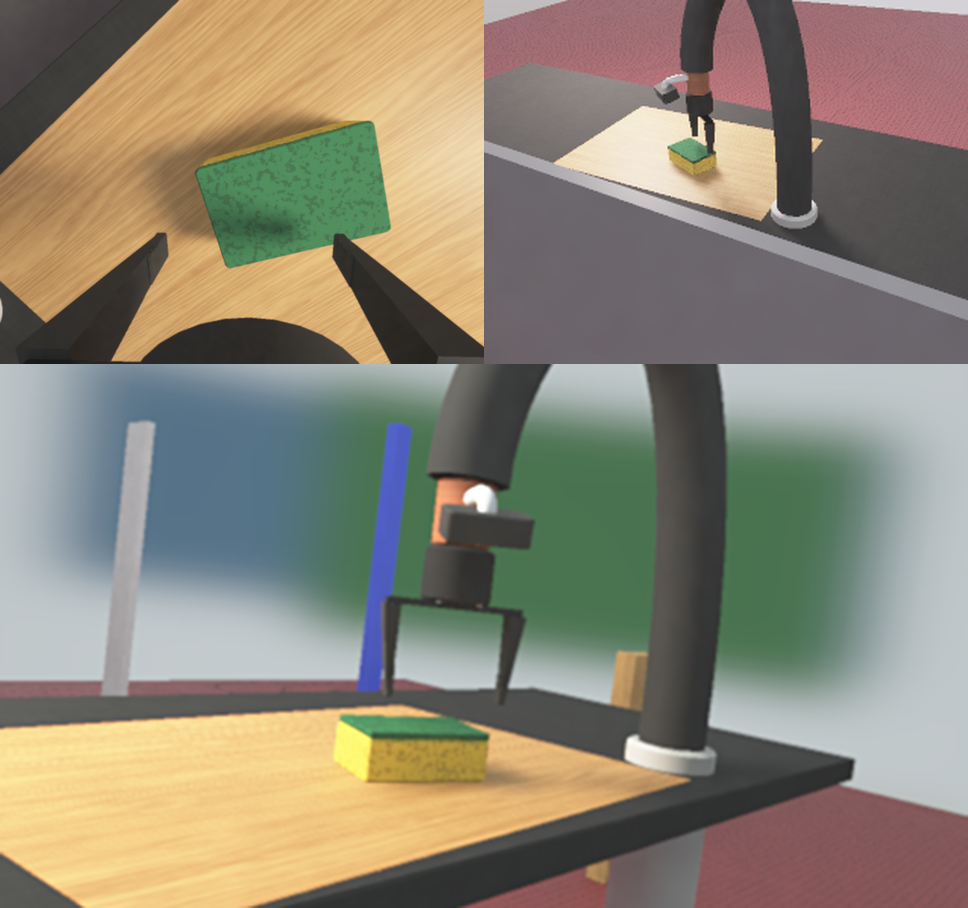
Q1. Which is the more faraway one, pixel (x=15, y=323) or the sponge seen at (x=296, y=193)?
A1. pixel (x=15, y=323)

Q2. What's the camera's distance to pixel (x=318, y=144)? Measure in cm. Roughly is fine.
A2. 14 centimetres

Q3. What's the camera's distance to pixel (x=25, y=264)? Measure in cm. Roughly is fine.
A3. 22 centimetres

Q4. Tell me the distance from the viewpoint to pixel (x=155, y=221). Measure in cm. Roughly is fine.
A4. 20 centimetres

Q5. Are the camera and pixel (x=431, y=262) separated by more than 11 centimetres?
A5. yes

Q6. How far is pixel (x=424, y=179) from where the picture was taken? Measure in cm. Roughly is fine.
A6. 19 centimetres

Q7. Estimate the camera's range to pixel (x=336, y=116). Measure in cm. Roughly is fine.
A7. 18 centimetres

